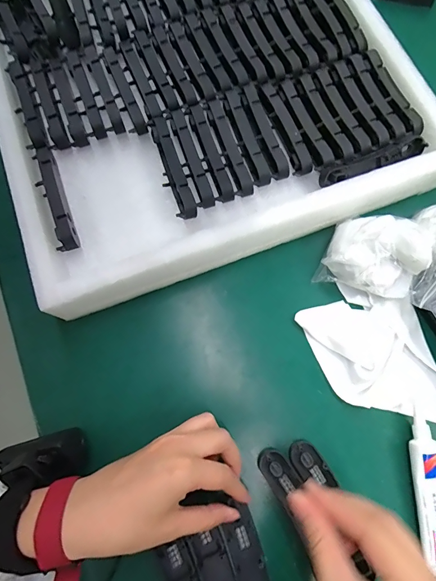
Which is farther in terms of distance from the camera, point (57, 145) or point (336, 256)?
point (57, 145)

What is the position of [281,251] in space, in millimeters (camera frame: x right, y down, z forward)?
(72, -44, 402)

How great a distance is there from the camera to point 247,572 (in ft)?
1.005

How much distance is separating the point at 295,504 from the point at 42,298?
26.9 centimetres

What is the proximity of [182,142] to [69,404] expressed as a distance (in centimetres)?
29.4

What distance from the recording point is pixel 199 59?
42.5 centimetres

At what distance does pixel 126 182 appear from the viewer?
0.415 metres

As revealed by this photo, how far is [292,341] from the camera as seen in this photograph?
0.371m

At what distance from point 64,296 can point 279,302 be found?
0.211 m

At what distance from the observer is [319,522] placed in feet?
0.736

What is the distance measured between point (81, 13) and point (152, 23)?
9.5 cm

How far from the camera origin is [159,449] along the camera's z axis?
0.279 metres

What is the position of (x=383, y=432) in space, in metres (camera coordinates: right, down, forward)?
(0.159, 0.136, 0.341)

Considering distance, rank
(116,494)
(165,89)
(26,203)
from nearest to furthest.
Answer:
1. (116,494)
2. (26,203)
3. (165,89)

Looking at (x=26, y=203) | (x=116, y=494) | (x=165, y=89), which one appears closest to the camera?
(x=116, y=494)

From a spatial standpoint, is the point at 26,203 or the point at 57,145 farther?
the point at 57,145

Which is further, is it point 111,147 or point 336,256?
point 111,147

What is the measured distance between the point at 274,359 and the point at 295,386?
3.2 cm

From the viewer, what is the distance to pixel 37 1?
0.439m

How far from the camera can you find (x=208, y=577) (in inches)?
12.24

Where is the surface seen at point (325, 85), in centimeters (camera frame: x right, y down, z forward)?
(12.5, -23.7, 41.0)

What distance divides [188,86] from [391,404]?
0.408 m

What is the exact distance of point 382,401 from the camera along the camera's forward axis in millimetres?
348
